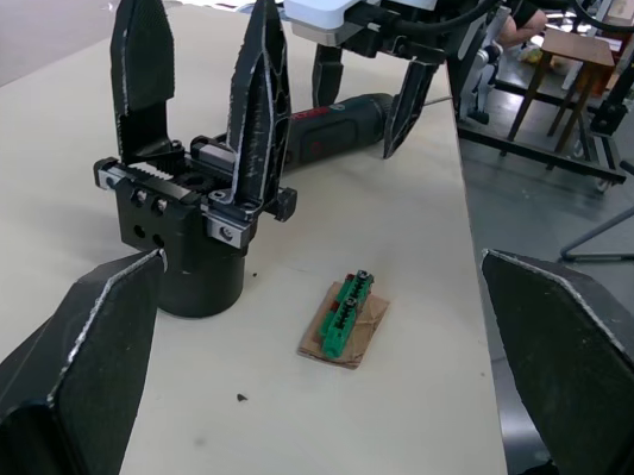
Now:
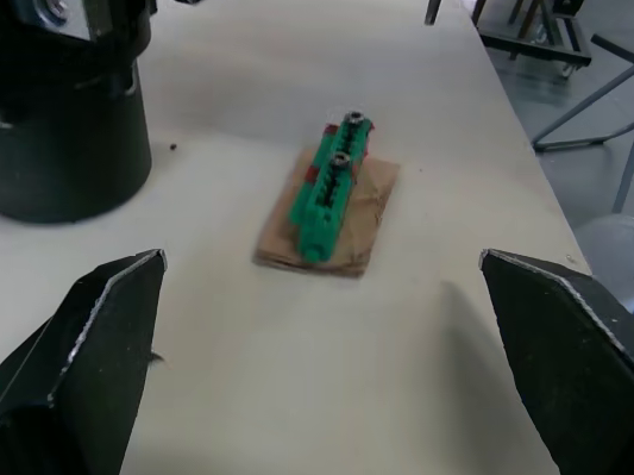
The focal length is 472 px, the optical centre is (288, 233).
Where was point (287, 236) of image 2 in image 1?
[317, 341]
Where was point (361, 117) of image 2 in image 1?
[367, 274]
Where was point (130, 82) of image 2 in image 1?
[245, 254]
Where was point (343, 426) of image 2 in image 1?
[334, 446]
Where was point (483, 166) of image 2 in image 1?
[445, 306]
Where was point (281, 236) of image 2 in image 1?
[313, 340]
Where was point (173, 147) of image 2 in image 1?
[254, 274]
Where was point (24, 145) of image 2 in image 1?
[189, 280]
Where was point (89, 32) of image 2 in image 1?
[239, 246]
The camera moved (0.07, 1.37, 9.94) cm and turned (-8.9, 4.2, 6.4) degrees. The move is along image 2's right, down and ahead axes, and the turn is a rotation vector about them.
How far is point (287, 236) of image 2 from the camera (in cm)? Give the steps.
Same point in image 1: (317, 341)
Lens distortion: small
With the camera's turn undone = (317, 341) rotated by (8.9, -4.2, -6.4) degrees = (290, 264)
Disparity in y = 264 - 236 = 28 px
Pixels from centre = 264 - 233 = 31 px
Depth = (focal length × move down - pixels from centre × move ahead) / disparity = (472 × 1.37 - 31 × 9.94) / 28 = (646.64 - 308.14) / 28 = 338.5 / 28 = 12.1 cm
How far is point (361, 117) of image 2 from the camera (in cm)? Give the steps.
Same point in image 1: (367, 274)
Lens distortion: small
With the camera's turn undone = (367, 274) rotated by (8.9, -4.2, -6.4) degrees = (332, 194)
Disparity in y = 194 - 117 = 77 px
Pixels from centre = 194 - 233 = -39 px
Depth = (focal length × move down - pixels from centre × move ahead) / disparity = (472 × 1.37 - (-39) × 9.94) / 77 = (646.64 - (-387.66)) / 77 = 1034.3 / 77 = 13.4 cm
